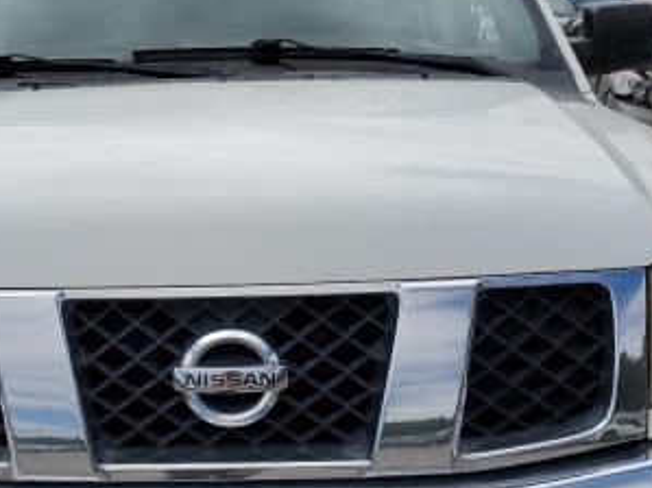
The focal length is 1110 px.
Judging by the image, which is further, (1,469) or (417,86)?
(417,86)

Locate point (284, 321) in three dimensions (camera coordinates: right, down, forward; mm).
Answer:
(-62, 115, 1641)

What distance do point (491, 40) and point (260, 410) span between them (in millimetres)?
1558

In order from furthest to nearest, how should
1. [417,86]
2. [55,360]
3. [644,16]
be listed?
[644,16], [417,86], [55,360]

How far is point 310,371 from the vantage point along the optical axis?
5.39ft

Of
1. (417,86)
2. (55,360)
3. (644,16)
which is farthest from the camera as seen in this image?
(644,16)

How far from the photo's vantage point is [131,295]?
1.60 metres

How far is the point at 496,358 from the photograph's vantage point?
5.55ft

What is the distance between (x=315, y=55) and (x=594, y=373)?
4.16 feet

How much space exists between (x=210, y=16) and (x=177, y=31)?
100 millimetres

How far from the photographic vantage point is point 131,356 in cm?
161

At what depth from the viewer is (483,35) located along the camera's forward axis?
2.90m

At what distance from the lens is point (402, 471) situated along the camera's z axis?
5.40 feet

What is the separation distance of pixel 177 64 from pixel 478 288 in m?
1.26

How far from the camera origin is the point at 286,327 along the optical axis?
1.64 metres

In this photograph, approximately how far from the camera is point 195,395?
63.5 inches

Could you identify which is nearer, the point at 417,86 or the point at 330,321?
the point at 330,321

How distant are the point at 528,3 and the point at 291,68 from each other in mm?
730

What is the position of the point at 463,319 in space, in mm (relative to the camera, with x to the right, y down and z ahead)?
(198, 111, 1652)

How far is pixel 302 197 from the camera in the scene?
5.69ft

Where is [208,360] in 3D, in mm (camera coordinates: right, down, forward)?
(-173, 172, 1617)

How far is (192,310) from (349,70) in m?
1.18

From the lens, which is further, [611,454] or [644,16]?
[644,16]
